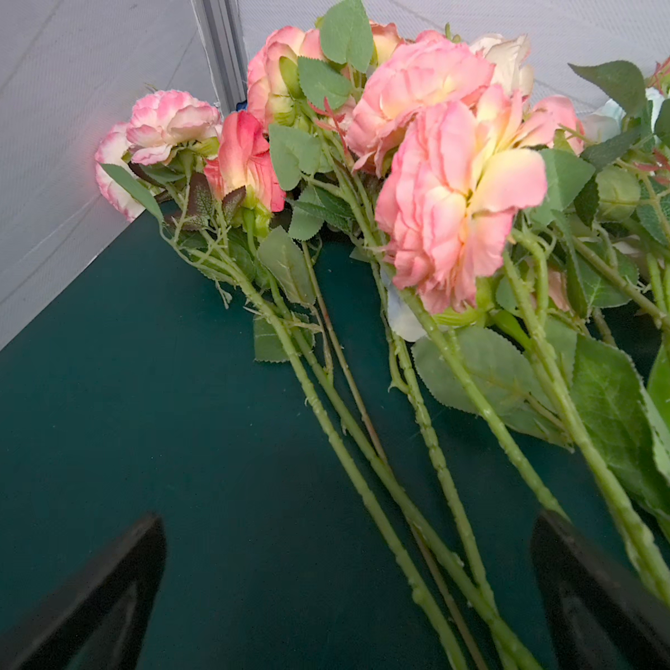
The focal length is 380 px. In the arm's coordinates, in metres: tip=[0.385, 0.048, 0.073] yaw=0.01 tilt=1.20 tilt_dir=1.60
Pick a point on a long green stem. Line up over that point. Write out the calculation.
Long green stem: at (622, 508)
Going straight down, the gripper lands at: (354, 584)
Error right in the image ≈ 0.082 m
Error up in the image ≈ 0.011 m
Image right, in the arm's axes = (cos(yaw), sin(yaw)) = (cos(0.01), sin(0.01)) = (1.000, 0.010)
Image up, in the arm's axes = (-sin(yaw), cos(yaw)) = (-0.010, 1.000)
Move = error right × image right + error up × image up = 0.082 × (1.000, 0.010) + 0.011 × (-0.010, 1.000) = (0.082, 0.012) m
Goal = tip + move = (0.385, 0.048) + (0.082, 0.012) = (0.467, 0.060) m
Length of the move = √(0.082² + 0.012²) = 0.083 m
Already lined up (within 0.02 m)? 0.083 ≥ 0.02, so no
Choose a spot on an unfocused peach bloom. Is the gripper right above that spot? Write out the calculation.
Unfocused peach bloom: at (172, 119)
Going straight down, the gripper lands at: (354, 584)
Error right in the image ≈ -0.117 m
Error up in the image ≈ 0.237 m
Image right, in the arm's axes = (cos(yaw), sin(yaw)) = (cos(0.01), sin(0.01)) = (1.000, 0.010)
Image up, in the arm's axes = (-sin(yaw), cos(yaw)) = (-0.010, 1.000)
Move = error right × image right + error up × image up = -0.117 × (1.000, 0.010) + 0.237 × (-0.010, 1.000) = (-0.119, 0.236) m
Goal = tip + move = (0.385, 0.048) + (-0.119, 0.236) = (0.266, 0.284) m
Length of the move = √((-0.119)² + 0.236²) = 0.264 m
Lined up (within 0.02 m)? 0.264 ≥ 0.02, so no
